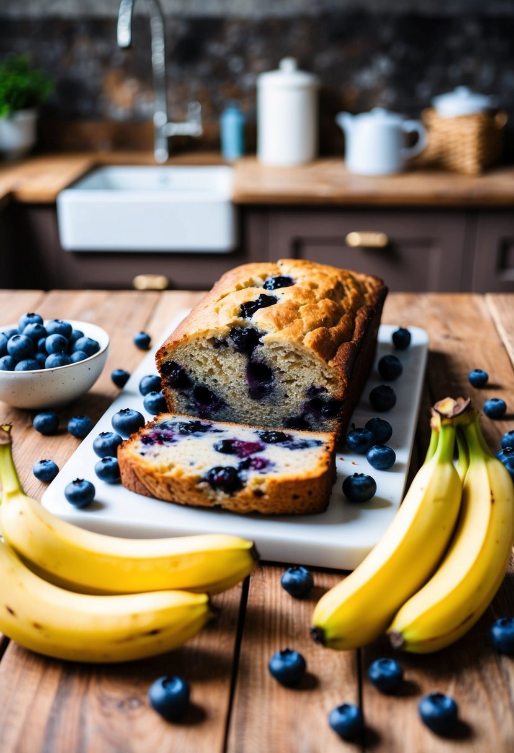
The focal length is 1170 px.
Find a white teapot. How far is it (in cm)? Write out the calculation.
Location: (379, 141)
Edges: (345, 139), (426, 143)
Apparent size = √((426 − 345)² + (143 − 139)²) = 81 px
Actual size ≈ 17.9 cm
Depth = focal length × actual size / apparent size = 1170 × 17.9 / 81 = 258.6 cm
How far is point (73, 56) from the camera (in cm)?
279.2
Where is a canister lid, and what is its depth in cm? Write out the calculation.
Location: (287, 76)
Edges: (258, 76), (315, 77)
Apparent size = √((315 − 258)² + (77 − 76)²) = 57 px
Actual size ≈ 12.9 cm
Depth = focal length × actual size / apparent size = 1170 × 12.9 / 57 = 264.8 cm
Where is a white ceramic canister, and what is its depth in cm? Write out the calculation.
Location: (287, 115)
Edges: (286, 165), (288, 57)
Apparent size = √((288 − 286)² + (165 − 57)²) = 108 px
Actual size ≈ 24.4 cm
Depth = focal length × actual size / apparent size = 1170 × 24.4 / 108 = 264.3 cm
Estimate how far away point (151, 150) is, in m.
2.855
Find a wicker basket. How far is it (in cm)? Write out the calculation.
Location: (462, 141)
Edges: (427, 143), (503, 137)
Apparent size = √((503 − 427)² + (143 − 137)²) = 76 px
Actual size ≈ 16.7 cm
Depth = focal length × actual size / apparent size = 1170 × 16.7 / 76 = 257.1 cm
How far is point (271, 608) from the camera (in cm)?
142.5
